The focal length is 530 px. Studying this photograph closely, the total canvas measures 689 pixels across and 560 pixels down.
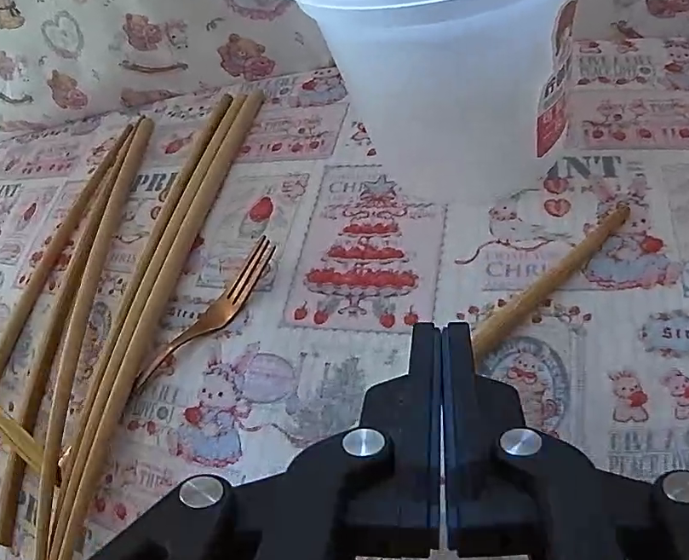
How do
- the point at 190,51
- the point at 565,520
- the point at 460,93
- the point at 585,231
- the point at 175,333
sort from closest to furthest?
the point at 565,520 → the point at 460,93 → the point at 585,231 → the point at 175,333 → the point at 190,51

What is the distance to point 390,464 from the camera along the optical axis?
3.24 inches

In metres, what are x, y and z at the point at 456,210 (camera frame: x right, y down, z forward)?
(0.039, -0.024, 0.181)

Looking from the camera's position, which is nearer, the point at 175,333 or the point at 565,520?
the point at 565,520

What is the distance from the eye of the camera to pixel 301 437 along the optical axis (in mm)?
156

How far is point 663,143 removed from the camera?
165mm

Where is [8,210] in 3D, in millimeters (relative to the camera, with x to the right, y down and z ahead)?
(-222, -35, 290)

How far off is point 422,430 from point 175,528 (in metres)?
0.045

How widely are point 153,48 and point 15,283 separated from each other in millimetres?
148

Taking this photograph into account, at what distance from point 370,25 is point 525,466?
0.105 meters

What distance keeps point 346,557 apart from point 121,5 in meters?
0.265

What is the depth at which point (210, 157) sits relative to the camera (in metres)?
0.238

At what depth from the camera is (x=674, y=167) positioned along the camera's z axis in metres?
0.158

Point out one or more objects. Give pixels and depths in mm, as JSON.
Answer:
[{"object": "fork", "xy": [222, 310], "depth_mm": 189}, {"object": "lone chopstick", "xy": [554, 272], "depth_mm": 155}]

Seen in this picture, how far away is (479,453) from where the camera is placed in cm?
8.1

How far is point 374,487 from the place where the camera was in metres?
0.079

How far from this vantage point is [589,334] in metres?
0.142
